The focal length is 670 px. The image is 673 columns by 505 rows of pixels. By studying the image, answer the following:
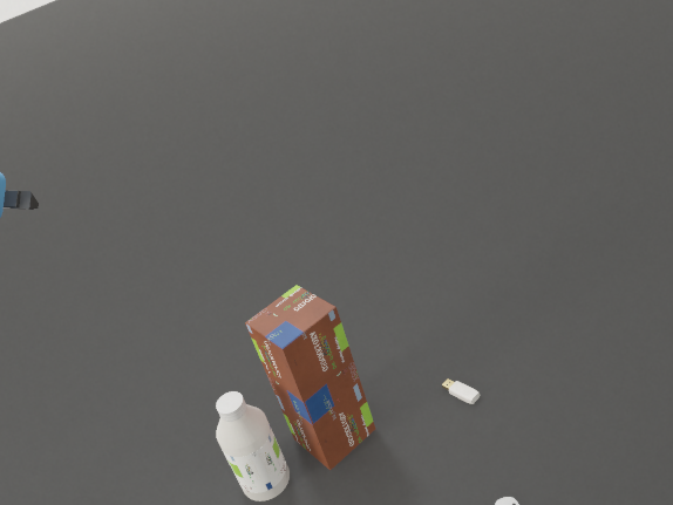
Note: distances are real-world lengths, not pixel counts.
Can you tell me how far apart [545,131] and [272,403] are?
0.74 meters

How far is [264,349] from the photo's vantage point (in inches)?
28.03

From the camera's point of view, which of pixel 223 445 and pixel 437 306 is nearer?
pixel 223 445

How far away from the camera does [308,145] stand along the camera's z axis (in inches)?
58.03

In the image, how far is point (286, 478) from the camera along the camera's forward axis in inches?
30.31

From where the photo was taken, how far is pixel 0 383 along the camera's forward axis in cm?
104.9

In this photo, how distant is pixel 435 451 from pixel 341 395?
0.12 meters

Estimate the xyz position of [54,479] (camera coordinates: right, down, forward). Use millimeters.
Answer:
(-365, 294, 858)

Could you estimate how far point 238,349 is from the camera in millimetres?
978

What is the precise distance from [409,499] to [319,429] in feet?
0.38

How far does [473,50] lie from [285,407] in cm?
119.9

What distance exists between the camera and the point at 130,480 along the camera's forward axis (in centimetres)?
82.7

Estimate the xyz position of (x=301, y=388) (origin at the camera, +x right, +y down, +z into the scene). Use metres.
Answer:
(-0.036, 0.140, 0.701)

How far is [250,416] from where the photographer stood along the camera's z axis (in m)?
0.72

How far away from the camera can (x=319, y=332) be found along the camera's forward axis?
27.26 inches

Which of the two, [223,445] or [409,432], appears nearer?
[223,445]
